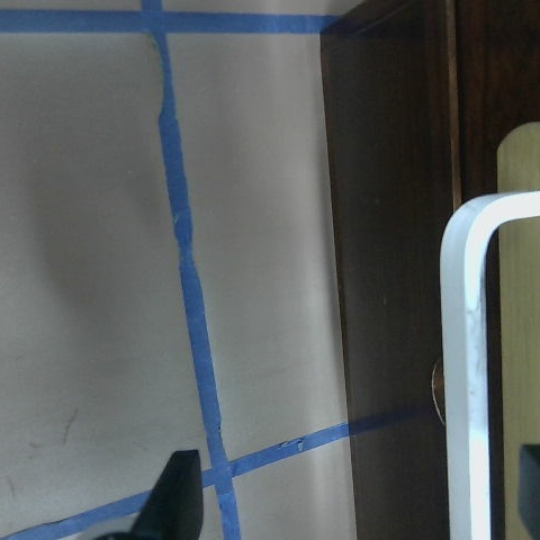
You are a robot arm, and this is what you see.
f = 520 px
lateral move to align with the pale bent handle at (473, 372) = right 3.6 centimetres
